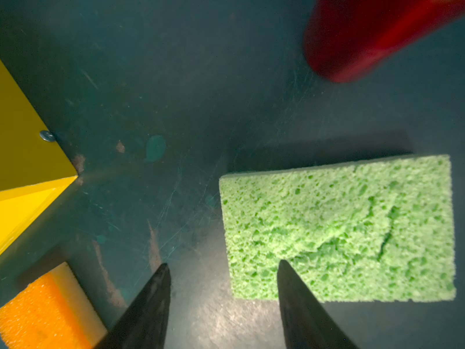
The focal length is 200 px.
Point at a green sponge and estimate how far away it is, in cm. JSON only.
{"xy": [356, 222], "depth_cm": 10.8}
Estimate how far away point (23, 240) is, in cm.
17.4
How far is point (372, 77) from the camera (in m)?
0.12
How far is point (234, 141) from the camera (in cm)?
13.5
